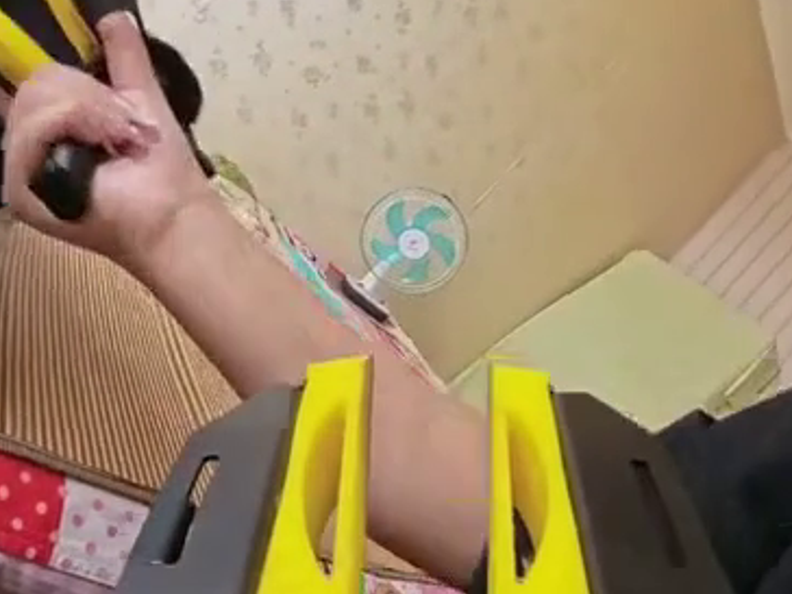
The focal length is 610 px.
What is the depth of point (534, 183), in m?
2.456
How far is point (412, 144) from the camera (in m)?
2.116
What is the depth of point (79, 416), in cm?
46.1
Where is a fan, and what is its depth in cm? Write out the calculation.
Location: (410, 240)
Edge pixels: (362, 242), (466, 242)
Apparent span = 466 - 362 = 104 px
Physical span ~ 35.8 cm
Distance = focal length * physical span / apparent span = 610 * 35.8 / 104 = 210.0 cm
